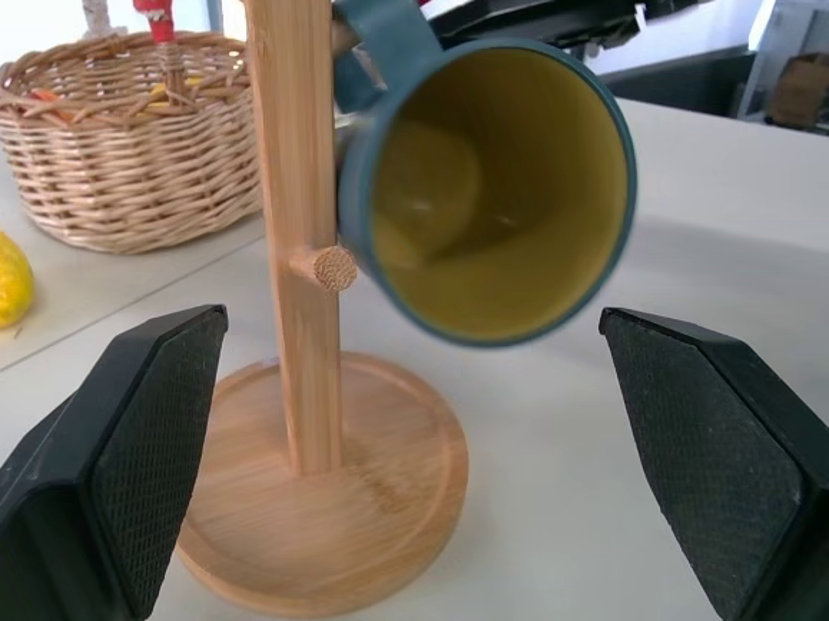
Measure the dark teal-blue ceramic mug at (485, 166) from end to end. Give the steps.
Actual span ~ 7.5 cm
Edges: (482, 40), (491, 345)
Span in the image = sqrt((491 - 482)**2 + (345 - 40)**2) = 305 px
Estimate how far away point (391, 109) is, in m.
0.140
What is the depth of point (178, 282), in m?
0.362
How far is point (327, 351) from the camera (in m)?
0.198
